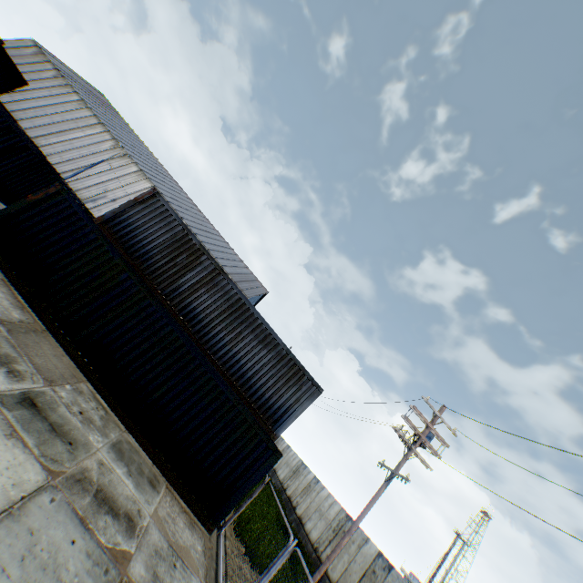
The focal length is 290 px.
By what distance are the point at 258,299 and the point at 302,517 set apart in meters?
35.0

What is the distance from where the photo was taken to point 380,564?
1434cm

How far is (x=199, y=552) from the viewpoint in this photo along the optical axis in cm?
751

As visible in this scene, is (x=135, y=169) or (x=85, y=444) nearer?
(x=85, y=444)

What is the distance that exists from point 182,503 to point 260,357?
18.7 ft

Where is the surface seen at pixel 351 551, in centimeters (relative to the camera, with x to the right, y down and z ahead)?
(331, 1441, 1616)

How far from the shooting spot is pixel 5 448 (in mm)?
4605

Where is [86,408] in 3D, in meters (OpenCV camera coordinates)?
(-5.42, 3.10, 7.72)

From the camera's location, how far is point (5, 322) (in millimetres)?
7207

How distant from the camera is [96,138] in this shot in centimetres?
3922

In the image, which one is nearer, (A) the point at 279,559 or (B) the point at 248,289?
(A) the point at 279,559

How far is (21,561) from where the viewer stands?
362cm

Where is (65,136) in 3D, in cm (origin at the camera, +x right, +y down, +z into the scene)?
(-2922, -2005, 3762)

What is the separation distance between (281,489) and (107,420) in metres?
24.7

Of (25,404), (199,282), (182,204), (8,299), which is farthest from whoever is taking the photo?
(182,204)

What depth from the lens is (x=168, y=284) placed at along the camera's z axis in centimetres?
1275

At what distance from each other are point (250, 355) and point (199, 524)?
5.88m

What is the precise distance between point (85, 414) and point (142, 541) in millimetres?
3354

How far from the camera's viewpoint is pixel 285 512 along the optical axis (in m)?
23.2

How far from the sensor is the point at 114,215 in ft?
42.3

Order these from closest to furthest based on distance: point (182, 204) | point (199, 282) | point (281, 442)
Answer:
point (199, 282), point (281, 442), point (182, 204)

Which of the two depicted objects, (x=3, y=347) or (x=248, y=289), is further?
(x=248, y=289)

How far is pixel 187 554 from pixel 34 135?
48668 mm
